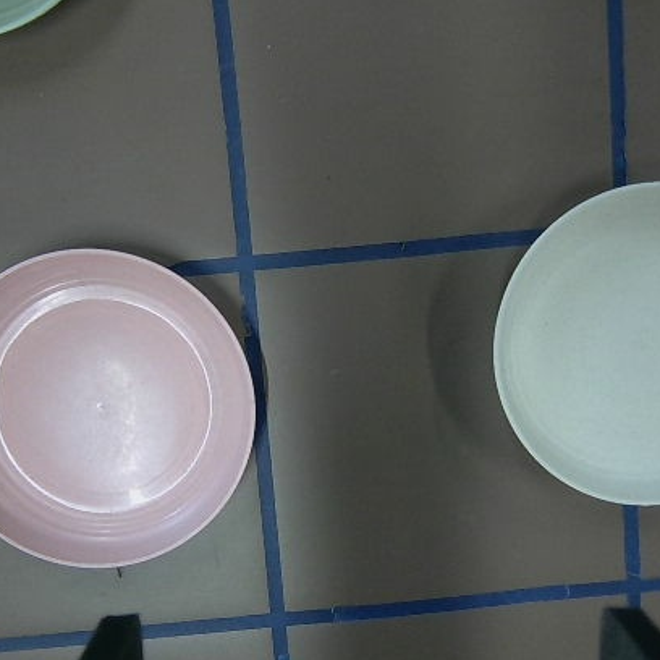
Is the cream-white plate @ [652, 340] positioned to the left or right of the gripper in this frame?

For the cream-white plate @ [652, 340], it's right.

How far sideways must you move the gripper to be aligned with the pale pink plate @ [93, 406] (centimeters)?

Approximately 15.4 cm left.

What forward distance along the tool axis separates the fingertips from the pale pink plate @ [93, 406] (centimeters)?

It's 33.1 cm.

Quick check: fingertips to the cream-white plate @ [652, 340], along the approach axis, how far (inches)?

Roughly 13.0 in.

